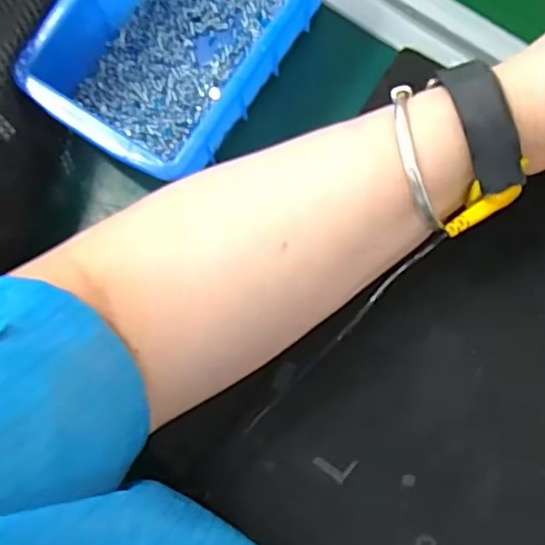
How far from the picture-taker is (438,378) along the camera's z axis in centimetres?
30.3

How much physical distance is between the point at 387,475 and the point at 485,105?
17.4 centimetres

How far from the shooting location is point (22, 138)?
0.300m

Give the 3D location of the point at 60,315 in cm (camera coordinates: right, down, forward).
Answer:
(-7.6, 1.5, 21.9)

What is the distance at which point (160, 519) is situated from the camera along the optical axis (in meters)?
0.196

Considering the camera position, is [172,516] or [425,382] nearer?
[172,516]

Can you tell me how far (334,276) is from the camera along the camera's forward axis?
10.36 inches

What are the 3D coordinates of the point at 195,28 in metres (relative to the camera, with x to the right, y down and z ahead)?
(-0.042, -0.134, 0.335)

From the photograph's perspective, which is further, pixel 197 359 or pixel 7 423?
pixel 197 359

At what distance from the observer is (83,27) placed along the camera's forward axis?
0.310 metres

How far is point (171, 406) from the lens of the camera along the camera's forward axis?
0.876 ft

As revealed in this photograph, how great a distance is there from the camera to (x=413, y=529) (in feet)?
0.946

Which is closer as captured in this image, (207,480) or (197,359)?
(197,359)

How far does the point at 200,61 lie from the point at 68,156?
90 millimetres

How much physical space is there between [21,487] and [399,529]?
0.185m

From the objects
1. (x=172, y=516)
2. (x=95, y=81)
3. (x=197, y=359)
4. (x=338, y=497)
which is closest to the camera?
(x=172, y=516)

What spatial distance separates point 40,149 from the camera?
31.6 cm

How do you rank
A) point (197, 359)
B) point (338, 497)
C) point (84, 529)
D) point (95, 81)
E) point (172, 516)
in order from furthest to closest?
point (95, 81) → point (338, 497) → point (197, 359) → point (172, 516) → point (84, 529)

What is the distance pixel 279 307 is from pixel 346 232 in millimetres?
43

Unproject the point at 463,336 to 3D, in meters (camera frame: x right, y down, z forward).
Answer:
(0.095, 0.032, 0.306)

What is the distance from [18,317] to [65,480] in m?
0.056

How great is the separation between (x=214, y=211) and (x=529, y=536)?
8.41 inches

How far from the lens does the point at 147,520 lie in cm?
19.1
